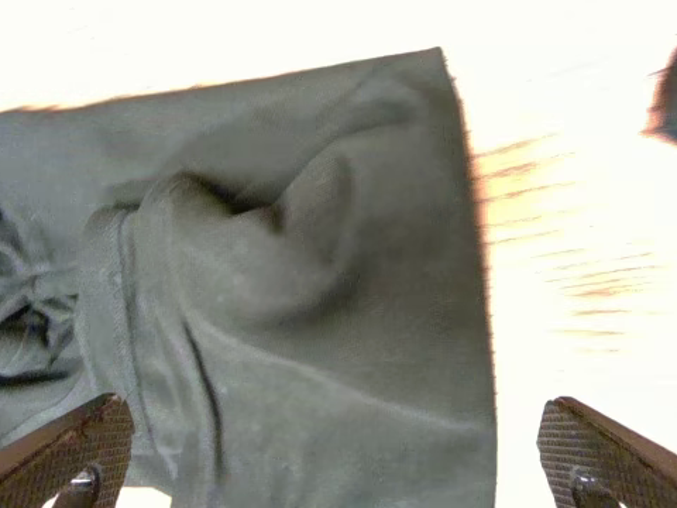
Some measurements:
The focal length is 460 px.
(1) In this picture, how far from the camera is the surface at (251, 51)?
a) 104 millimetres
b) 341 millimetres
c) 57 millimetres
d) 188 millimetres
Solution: d
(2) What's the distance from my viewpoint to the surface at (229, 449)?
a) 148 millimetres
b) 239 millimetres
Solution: b
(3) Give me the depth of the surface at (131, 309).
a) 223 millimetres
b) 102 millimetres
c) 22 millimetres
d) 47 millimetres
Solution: a
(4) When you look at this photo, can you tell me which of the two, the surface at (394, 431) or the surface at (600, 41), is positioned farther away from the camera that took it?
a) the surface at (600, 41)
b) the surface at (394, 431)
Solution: b
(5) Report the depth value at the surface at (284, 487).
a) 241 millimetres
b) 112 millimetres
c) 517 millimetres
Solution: a
